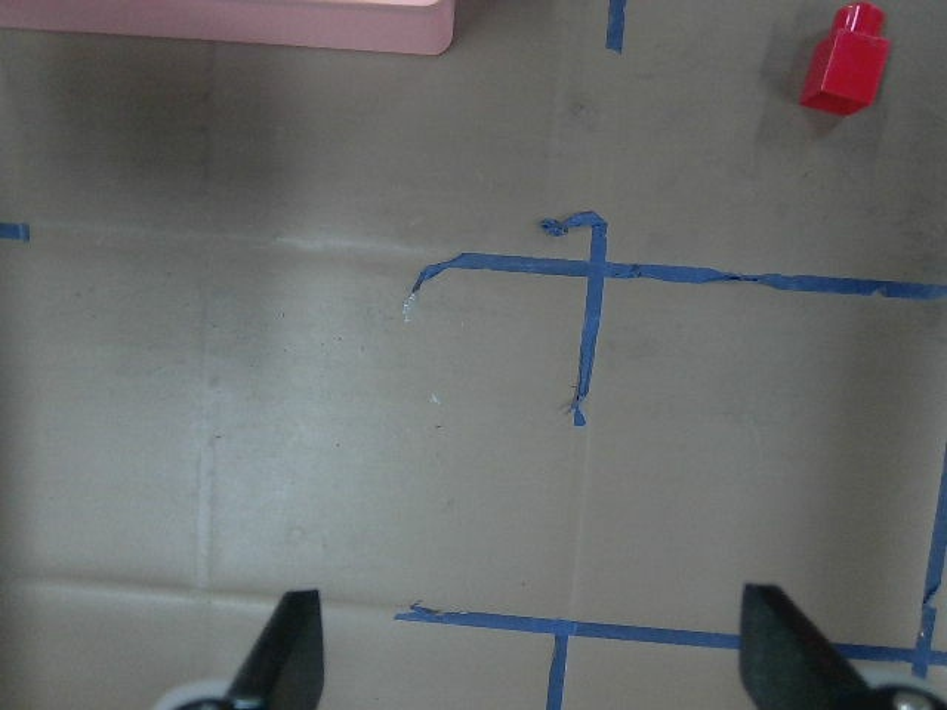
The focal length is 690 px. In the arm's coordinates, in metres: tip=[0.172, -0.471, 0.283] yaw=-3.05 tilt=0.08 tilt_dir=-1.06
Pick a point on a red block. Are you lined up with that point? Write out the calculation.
Red block: at (847, 67)
Going straight down, the gripper lands at: (513, 432)
Gap right in the image ≈ 0.192 m
Gap up in the image ≈ 0.210 m
Image right, in the arm's axes = (cos(yaw), sin(yaw)) = (cos(-3.05), sin(-3.05)) = (-0.996, -0.091)
Image up, in the arm's axes = (-sin(yaw), cos(yaw)) = (0.091, -0.996)
Move = gap right × image right + gap up × image up = 0.192 × (-0.996, -0.091) + 0.210 × (0.091, -0.996) = (-0.172, -0.227) m
Target = tip + move = (0.172, -0.471) + (-0.172, -0.227) = (0.000, -0.698) m
Length of the move = √((-0.172)² + (-0.227)²) = 0.285 m
Lined up (within 0.02 m)? 0.285 ≥ 0.02, so no
